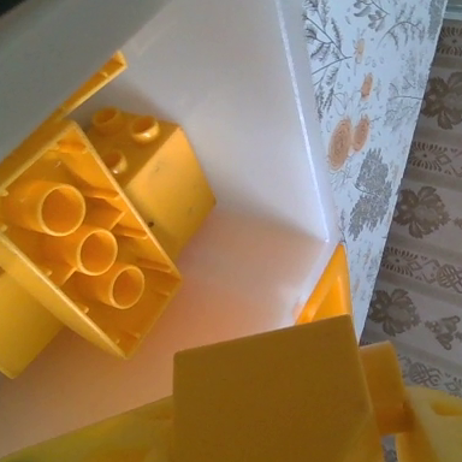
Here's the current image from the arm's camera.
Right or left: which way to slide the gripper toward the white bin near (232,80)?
left
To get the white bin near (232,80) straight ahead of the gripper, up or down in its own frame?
up
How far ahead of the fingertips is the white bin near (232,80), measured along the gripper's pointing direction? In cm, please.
5.6
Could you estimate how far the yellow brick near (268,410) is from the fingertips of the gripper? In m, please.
0.025
